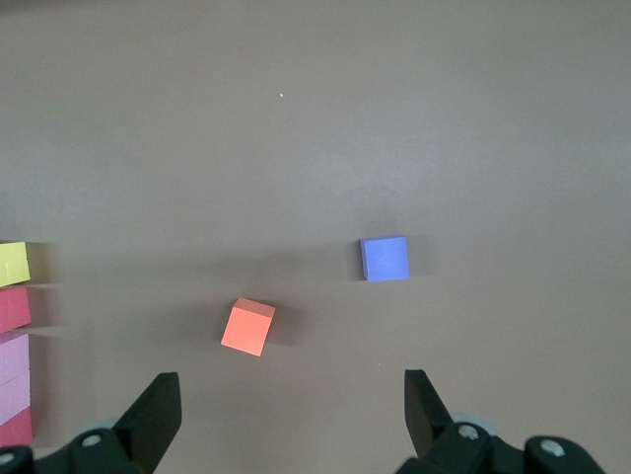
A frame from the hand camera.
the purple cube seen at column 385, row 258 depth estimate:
54.0 centimeters.
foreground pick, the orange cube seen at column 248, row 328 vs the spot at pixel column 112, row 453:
The spot at pixel column 112, row 453.
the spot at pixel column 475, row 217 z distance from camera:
59.6 centimeters.
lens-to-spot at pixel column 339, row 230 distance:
59.9 centimeters.
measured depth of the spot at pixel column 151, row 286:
60.7 centimeters.
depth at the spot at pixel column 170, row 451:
62.7 centimeters.
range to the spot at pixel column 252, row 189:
59.5 centimeters.
